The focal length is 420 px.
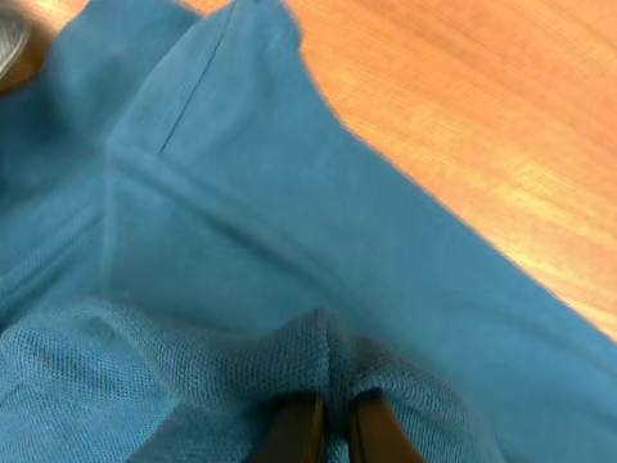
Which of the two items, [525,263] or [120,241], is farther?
[525,263]

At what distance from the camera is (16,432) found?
15.7cm

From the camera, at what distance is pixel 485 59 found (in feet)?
0.952

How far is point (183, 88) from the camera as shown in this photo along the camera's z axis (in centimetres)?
20.7

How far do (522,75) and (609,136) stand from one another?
0.350ft

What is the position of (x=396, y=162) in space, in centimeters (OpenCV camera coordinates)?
(5.5, -4.3, 25.7)

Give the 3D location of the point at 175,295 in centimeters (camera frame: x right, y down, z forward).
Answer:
(-6.1, 2.9, 19.8)

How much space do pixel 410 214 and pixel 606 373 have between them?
214mm

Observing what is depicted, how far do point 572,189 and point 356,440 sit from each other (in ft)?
1.077

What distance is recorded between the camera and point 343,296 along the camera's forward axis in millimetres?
232

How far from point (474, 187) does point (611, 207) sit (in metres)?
0.148

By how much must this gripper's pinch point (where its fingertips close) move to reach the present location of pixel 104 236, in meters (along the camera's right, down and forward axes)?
(-0.095, -0.032, 0.093)

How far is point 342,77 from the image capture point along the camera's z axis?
0.249 m

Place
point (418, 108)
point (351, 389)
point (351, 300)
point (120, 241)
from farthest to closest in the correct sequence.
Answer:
point (418, 108)
point (351, 300)
point (120, 241)
point (351, 389)

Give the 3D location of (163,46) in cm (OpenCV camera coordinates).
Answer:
(-6.9, -8.9, 20.6)

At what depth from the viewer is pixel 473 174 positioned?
27.8 cm

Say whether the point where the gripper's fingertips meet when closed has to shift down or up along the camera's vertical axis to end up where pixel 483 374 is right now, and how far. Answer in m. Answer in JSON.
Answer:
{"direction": "down", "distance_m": 0.061}

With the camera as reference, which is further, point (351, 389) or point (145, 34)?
point (145, 34)

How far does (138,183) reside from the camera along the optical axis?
19.6 centimetres

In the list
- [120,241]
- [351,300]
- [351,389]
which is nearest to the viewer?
[351,389]

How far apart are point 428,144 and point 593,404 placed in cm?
23.8

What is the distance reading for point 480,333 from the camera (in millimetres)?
270

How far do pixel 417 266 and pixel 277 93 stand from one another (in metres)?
0.131

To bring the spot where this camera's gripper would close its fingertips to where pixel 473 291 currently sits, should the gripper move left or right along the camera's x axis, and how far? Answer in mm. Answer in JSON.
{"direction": "right", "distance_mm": 103}

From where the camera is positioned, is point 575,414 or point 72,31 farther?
point 575,414

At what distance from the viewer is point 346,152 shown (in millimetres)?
239

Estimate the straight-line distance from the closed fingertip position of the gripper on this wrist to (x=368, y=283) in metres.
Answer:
0.148
